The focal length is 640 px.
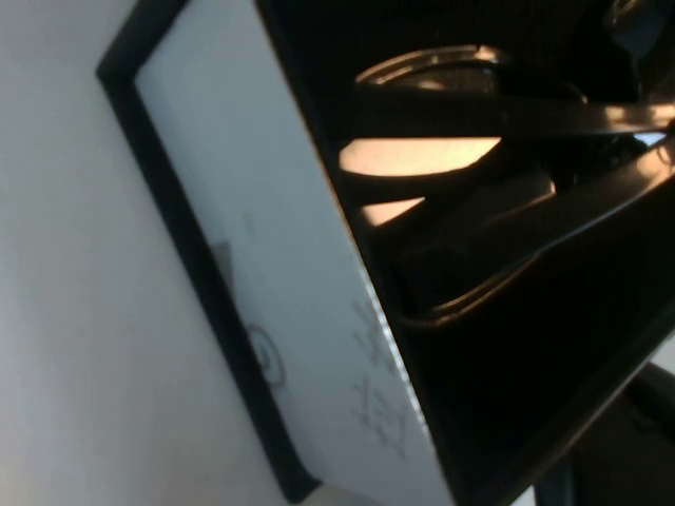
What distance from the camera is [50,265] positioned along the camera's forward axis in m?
0.082

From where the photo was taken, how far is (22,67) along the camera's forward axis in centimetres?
8.3

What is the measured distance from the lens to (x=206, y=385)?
9.2 centimetres

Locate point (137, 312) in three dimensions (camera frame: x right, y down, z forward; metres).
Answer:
(-0.027, 0.006, 0.088)

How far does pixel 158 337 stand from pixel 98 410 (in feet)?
0.039

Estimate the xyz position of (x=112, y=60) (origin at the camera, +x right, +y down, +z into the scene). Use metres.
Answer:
(-0.030, -0.028, 0.086)

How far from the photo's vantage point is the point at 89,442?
8.3 centimetres

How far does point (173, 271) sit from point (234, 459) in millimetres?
29

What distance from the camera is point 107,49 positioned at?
0.289 feet

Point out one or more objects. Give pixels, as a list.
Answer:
- case [316, 316]

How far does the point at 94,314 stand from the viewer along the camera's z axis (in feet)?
0.278

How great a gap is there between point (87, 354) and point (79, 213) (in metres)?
0.019

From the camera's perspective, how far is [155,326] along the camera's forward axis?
89 millimetres

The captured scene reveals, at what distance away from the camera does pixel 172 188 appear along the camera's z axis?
90 millimetres
